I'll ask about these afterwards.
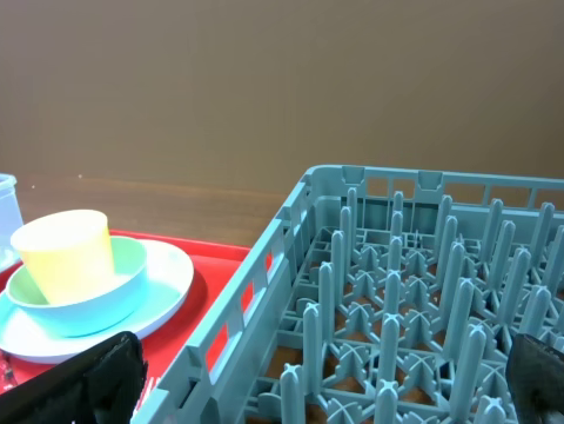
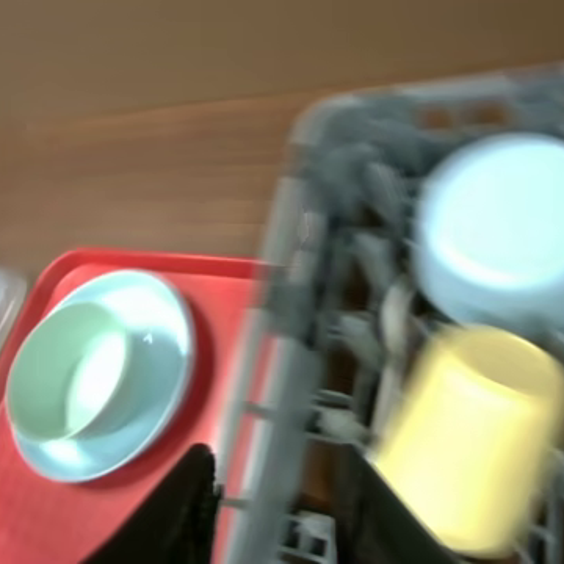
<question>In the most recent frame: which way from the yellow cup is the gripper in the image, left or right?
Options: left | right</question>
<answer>left</answer>
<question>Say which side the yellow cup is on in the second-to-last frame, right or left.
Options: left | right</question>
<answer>left</answer>
